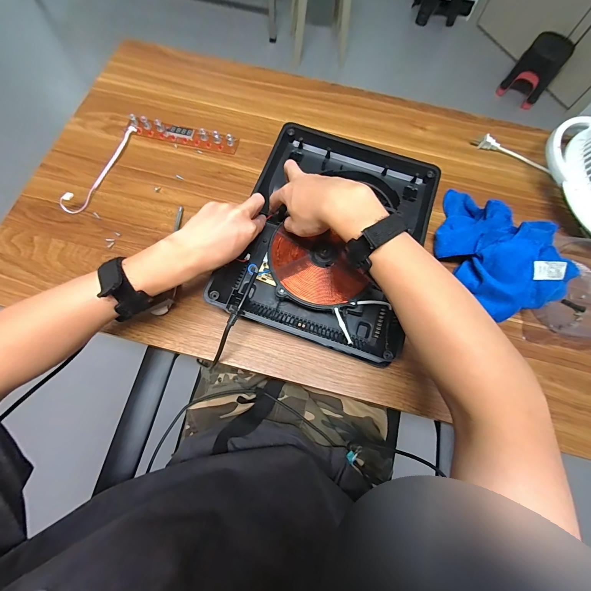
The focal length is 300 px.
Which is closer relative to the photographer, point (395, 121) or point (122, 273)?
point (122, 273)

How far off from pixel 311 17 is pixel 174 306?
208.6 cm

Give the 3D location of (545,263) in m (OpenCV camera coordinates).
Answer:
(0.343, -0.044, 0.412)

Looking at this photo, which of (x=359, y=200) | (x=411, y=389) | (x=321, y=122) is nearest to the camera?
(x=359, y=200)

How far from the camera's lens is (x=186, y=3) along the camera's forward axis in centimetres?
171.4

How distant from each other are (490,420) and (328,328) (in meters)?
0.235

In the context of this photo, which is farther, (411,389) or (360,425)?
(360,425)

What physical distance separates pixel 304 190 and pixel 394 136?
0.355 metres

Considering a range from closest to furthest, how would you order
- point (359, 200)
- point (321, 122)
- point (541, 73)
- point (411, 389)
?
point (359, 200), point (411, 389), point (321, 122), point (541, 73)

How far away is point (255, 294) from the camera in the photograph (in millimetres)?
451

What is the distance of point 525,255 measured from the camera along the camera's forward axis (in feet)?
1.371

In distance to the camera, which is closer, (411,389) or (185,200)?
(411,389)

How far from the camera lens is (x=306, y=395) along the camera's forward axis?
549 millimetres

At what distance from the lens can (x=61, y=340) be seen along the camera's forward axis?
11.88 inches

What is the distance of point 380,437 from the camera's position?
0.543 metres

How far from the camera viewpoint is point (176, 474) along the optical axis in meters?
0.392

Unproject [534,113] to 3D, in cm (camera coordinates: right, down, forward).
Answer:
(139.8, -107.0, 176.2)

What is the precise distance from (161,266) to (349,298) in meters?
0.241

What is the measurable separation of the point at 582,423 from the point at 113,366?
1079 mm

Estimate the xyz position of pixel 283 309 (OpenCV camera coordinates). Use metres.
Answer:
(-0.018, 0.020, 0.444)

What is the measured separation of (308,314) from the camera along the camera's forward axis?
0.442m

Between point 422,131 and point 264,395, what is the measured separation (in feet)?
1.959

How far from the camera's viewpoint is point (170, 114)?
57.9cm
